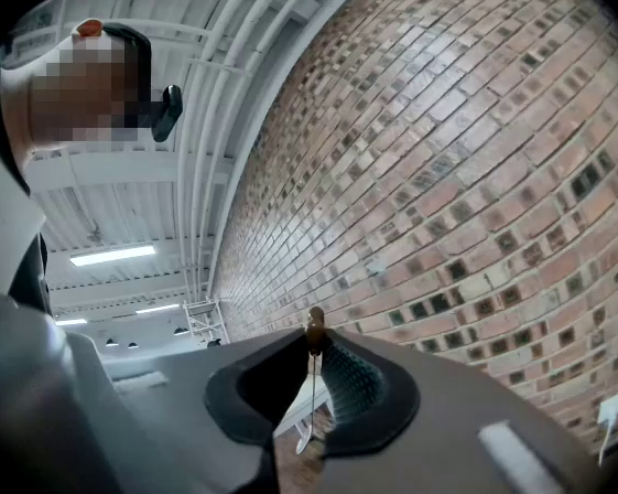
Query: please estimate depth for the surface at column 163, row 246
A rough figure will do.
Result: Around 2340mm.
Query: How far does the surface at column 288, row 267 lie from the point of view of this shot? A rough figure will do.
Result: Around 908mm.
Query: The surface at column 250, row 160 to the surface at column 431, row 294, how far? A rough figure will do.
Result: Around 1411mm.
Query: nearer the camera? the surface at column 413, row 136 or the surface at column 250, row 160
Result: The surface at column 413, row 136.
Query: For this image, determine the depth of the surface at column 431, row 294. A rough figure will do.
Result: Around 381mm.
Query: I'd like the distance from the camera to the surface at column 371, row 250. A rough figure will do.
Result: Around 516mm.
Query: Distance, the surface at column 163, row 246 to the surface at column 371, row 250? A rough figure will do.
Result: Around 3224mm.
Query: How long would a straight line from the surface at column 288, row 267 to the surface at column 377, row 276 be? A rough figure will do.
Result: Around 522mm.
